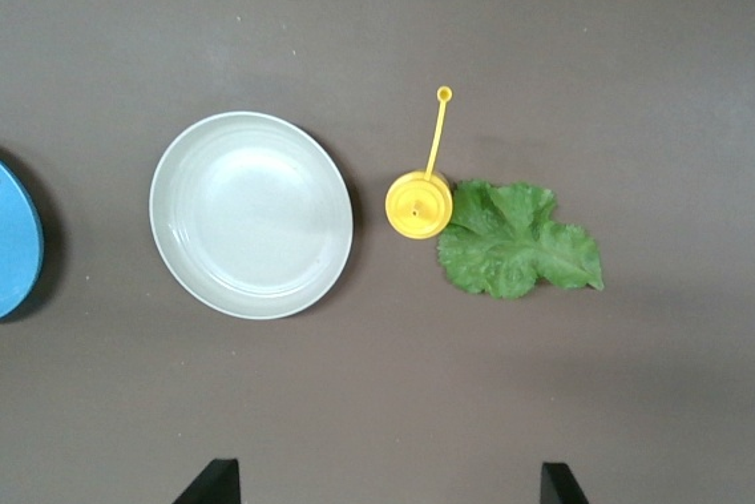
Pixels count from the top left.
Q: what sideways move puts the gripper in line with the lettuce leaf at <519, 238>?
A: Right 10.1cm.
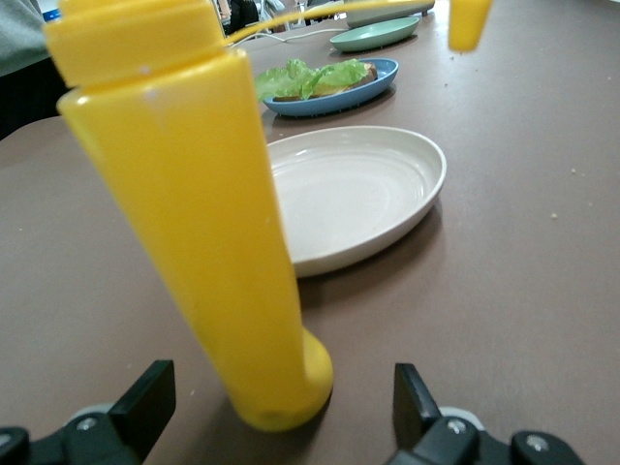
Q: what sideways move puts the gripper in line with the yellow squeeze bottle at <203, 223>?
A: Left 1.6cm.
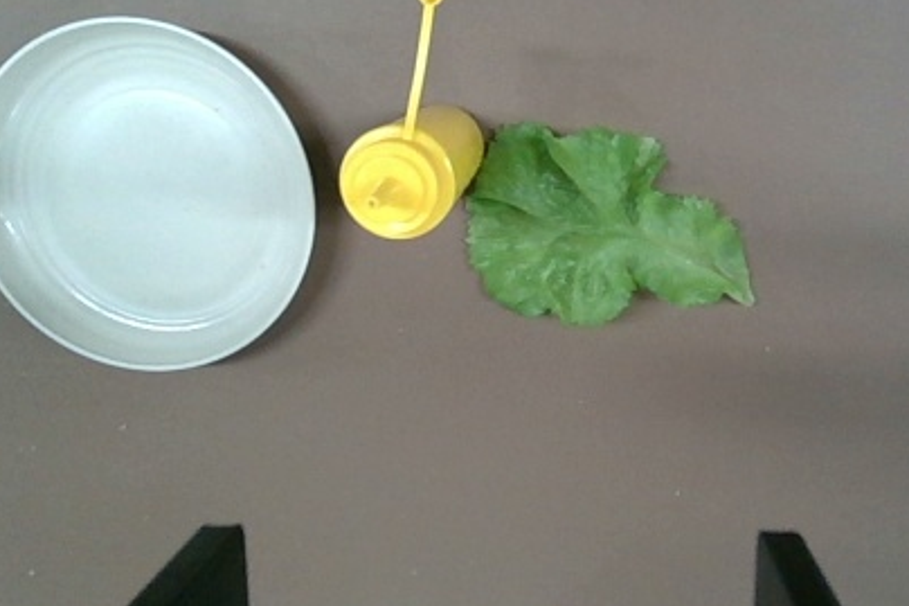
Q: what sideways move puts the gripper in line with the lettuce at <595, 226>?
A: Right 3.0cm.
